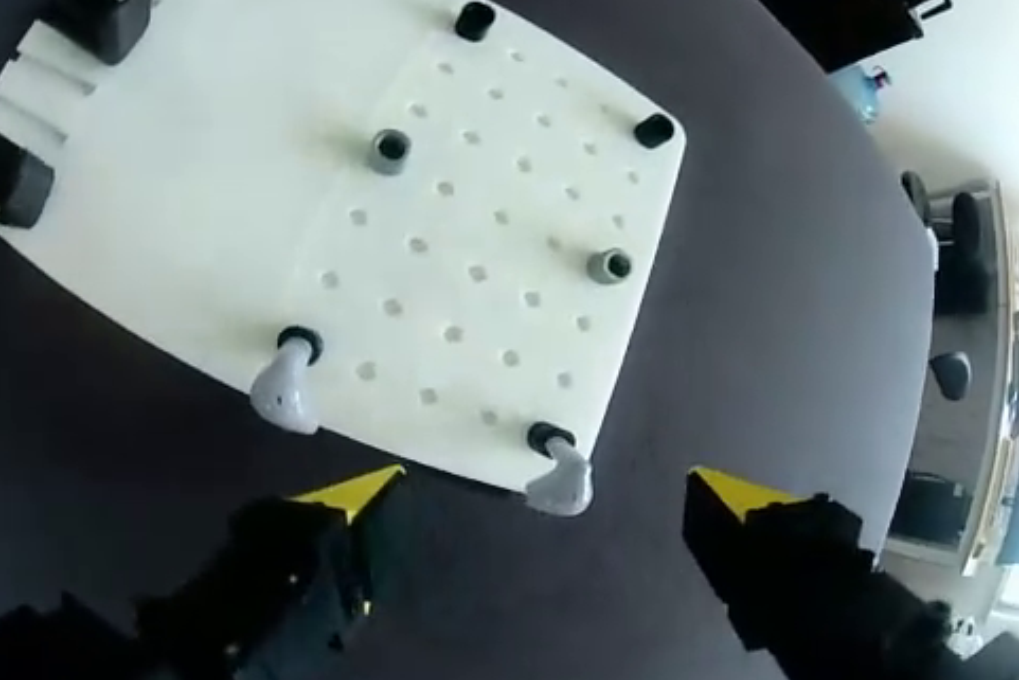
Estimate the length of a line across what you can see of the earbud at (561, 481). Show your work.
True size ≈ 1.4 cm
Edge pixels: (544, 473), (592, 496)
Size in pixels = √((592 − 544)² + (496 − 473)²) = 53 px
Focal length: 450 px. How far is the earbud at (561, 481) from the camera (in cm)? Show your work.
Distance = focal length × true size ÷ size in pixels = 450 × 1.4 ÷ 53 = 11.9 cm
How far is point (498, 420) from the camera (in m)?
0.138
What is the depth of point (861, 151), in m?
0.286
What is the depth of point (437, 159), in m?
0.131
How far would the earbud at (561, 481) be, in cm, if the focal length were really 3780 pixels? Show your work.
Distance = focal length × true size ÷ size in pixels = 3780 × 1.4 ÷ 53 = 99.8 cm
